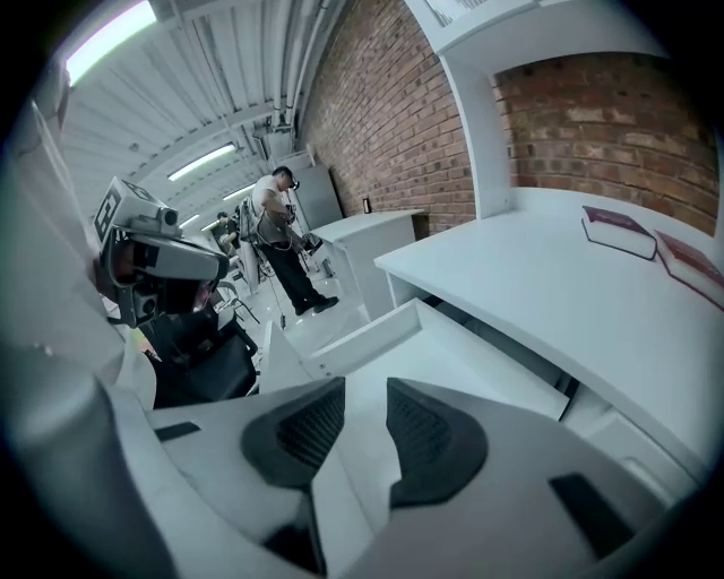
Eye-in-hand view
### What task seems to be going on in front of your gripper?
I seem to be opening or closing a white desk drawer.

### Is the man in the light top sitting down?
No, he is standing.

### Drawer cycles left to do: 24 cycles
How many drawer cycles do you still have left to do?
24 cycles

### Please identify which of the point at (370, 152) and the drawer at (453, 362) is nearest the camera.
That's the drawer at (453, 362).

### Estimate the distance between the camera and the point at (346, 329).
Estimated at 1.39 meters.

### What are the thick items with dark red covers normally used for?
They look like books, which are normally used for reading.

